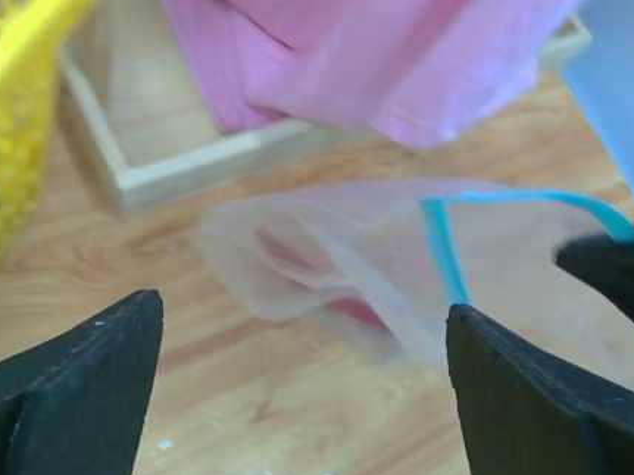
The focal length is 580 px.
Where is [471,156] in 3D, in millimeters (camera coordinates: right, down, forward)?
(162, -85, 609)

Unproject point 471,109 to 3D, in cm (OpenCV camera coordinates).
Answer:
(9.0, -7.5, 33.9)

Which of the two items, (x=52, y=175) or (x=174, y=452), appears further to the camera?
(x=52, y=175)

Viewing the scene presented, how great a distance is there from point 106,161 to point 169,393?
17.8 centimetres

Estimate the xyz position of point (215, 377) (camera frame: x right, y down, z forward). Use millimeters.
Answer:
(-78, 107, 439)

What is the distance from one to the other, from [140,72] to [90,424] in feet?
1.505

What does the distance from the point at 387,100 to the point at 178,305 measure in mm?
225

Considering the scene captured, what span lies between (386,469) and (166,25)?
1.435 feet

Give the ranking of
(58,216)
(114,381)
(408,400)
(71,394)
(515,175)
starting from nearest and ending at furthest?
(71,394) < (114,381) < (58,216) < (408,400) < (515,175)

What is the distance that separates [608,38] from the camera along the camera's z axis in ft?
2.331

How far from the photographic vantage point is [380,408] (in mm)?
474

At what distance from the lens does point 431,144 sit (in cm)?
35.6

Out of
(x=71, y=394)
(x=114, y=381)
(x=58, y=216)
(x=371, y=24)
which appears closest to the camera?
(x=71, y=394)

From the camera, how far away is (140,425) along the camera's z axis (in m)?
0.132

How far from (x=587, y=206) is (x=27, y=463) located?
0.230 meters

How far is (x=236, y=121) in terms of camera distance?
0.514m

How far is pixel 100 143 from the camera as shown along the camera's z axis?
16.55 inches

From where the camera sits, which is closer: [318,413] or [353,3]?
[353,3]

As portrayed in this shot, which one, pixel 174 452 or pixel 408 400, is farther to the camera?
pixel 408 400

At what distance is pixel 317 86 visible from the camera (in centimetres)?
43.7

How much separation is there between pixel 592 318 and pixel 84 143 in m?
0.507

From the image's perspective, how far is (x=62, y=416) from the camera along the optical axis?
90 millimetres

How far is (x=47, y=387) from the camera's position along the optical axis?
0.085 m
